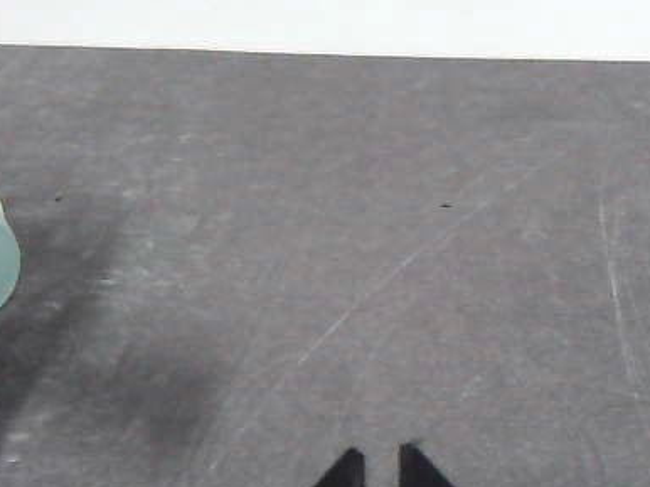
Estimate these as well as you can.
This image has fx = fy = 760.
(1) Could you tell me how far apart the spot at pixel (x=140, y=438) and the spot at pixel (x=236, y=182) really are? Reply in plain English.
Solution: Just about 8.7 inches.
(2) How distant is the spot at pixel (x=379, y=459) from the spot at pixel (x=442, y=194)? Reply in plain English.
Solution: ~8.9 inches
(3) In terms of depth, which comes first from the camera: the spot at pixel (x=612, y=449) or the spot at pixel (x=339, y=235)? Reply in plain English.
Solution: Closer: the spot at pixel (x=612, y=449)
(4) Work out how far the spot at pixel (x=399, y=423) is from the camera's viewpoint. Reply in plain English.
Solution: Looks like 11.6 inches.
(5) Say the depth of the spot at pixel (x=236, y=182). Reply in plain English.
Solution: 18.8 inches, roughly.
